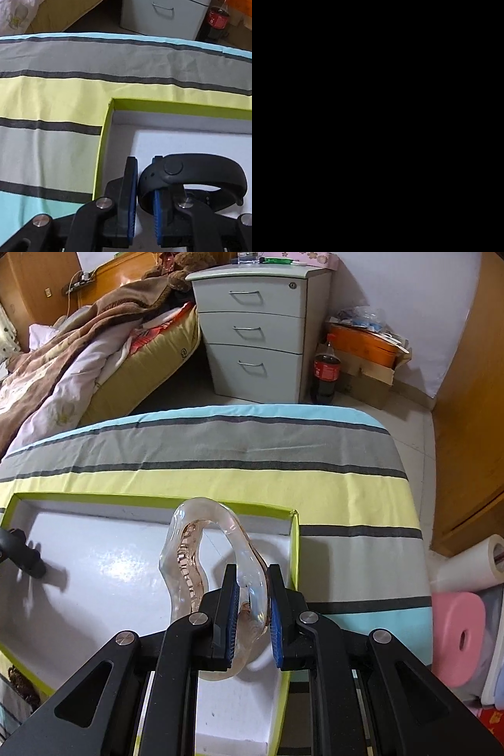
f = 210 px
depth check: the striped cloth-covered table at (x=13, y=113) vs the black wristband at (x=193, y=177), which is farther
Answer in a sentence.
As for the striped cloth-covered table at (x=13, y=113) and the black wristband at (x=193, y=177), the farther away is the striped cloth-covered table.
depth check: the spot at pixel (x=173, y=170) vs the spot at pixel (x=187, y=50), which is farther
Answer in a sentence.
As for the spot at pixel (x=173, y=170) and the spot at pixel (x=187, y=50), the farther away is the spot at pixel (x=187, y=50).
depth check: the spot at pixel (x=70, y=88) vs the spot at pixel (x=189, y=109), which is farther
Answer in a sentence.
As for the spot at pixel (x=70, y=88) and the spot at pixel (x=189, y=109), the farther away is the spot at pixel (x=70, y=88).
